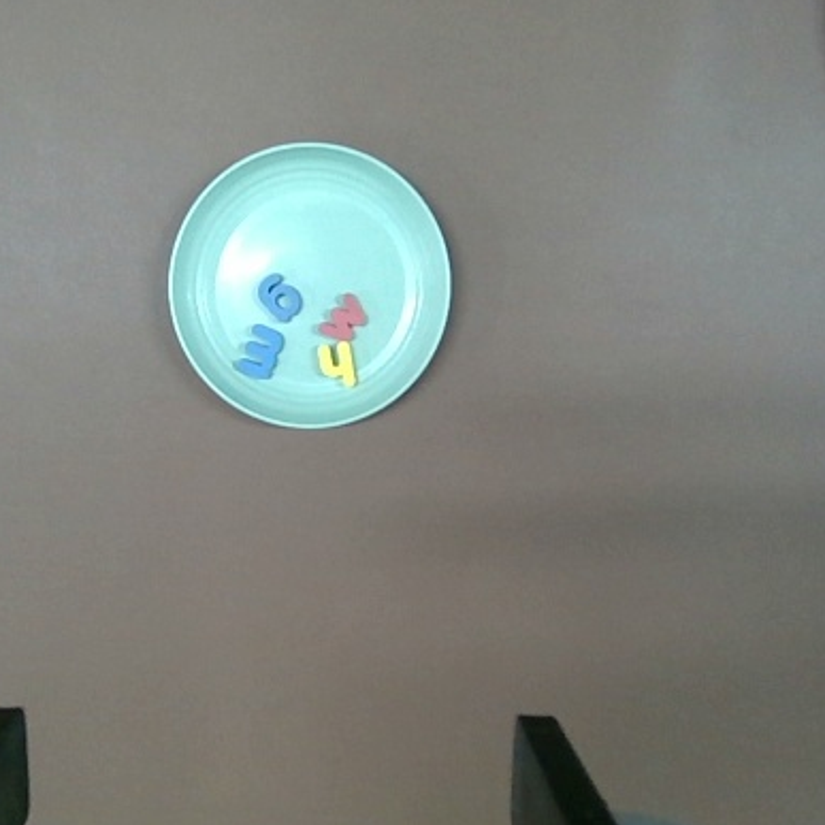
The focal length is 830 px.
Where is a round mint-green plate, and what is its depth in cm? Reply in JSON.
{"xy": [320, 216], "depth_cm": 59.1}
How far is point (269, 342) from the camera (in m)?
0.605
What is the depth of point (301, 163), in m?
0.576
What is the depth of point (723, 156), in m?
0.591
